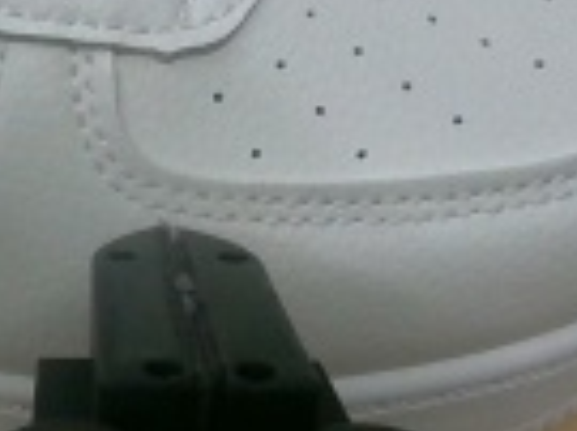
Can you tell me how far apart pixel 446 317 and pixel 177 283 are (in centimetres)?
3.1

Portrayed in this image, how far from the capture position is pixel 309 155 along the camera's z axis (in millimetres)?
99

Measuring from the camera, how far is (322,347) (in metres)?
0.106

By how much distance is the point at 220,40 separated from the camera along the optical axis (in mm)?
98

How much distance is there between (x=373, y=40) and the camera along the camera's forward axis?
10.2cm

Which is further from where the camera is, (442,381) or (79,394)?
(442,381)

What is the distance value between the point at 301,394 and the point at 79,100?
0.039m

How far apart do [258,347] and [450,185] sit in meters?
0.030

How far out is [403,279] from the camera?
0.101m

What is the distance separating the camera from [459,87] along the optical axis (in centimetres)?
10.2

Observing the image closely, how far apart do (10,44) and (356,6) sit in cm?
3.7

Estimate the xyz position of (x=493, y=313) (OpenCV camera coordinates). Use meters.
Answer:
(0.021, 0.011, 0.105)

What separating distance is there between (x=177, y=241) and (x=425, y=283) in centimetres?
2.6

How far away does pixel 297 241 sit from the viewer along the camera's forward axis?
0.328 feet

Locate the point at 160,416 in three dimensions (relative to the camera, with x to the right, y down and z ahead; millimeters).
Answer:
(-10, 16, 73)

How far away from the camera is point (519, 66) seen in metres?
0.106

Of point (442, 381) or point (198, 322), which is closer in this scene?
point (198, 322)

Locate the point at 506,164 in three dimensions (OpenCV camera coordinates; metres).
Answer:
(0.021, -0.005, 0.100)

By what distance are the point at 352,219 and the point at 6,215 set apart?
36mm

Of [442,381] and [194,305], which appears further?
[442,381]

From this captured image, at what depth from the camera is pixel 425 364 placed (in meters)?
0.108
